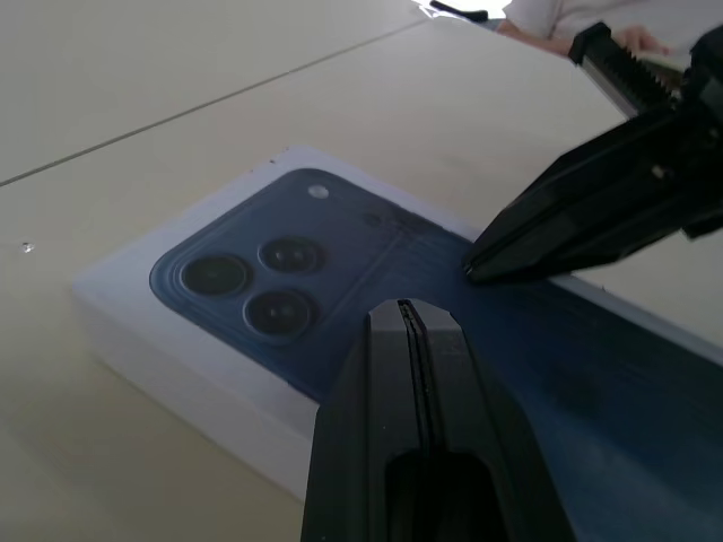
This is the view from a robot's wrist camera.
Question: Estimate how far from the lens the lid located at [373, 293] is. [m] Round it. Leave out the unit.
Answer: 0.12

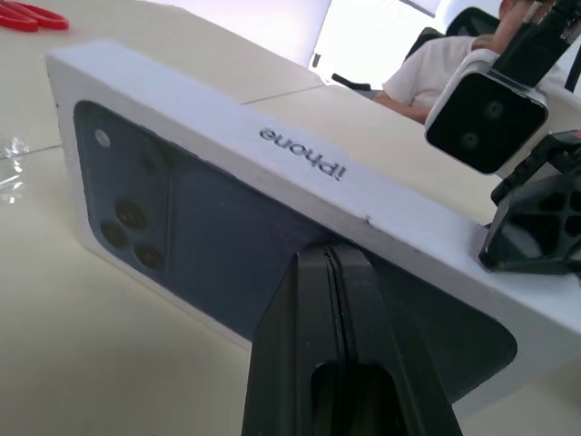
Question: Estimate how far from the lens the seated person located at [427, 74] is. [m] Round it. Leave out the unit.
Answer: 0.97

